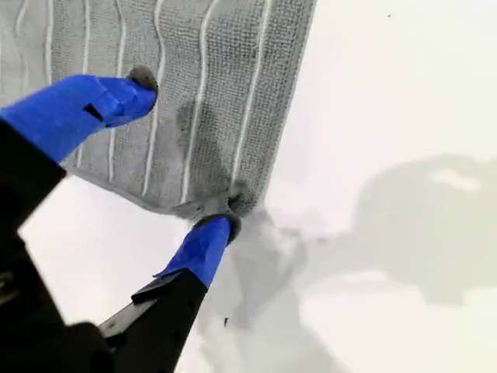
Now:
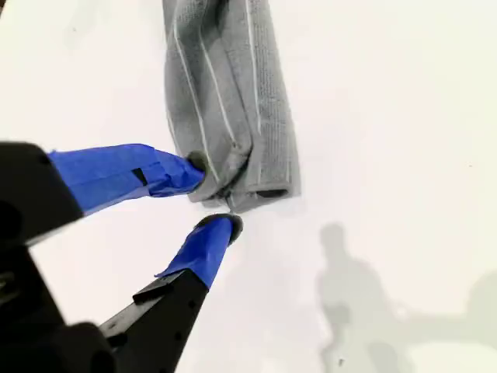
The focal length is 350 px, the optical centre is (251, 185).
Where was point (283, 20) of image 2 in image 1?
out of view
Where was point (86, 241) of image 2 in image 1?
out of view
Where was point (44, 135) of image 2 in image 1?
out of view
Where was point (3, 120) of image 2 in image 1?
out of view
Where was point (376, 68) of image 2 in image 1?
out of view
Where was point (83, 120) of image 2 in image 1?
out of view
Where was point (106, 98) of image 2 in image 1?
out of view
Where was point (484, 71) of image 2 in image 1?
out of view
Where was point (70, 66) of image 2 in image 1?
out of view
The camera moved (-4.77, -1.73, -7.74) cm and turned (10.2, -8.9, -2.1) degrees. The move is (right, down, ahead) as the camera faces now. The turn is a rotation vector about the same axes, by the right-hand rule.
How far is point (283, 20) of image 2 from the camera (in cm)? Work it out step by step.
Match in image 1: out of view, so can't triangulate
Depth by eye ≈ 26.6 cm
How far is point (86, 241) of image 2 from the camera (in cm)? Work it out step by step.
Match in image 1: out of view, so can't triangulate
Depth by eye ≈ 38.6 cm
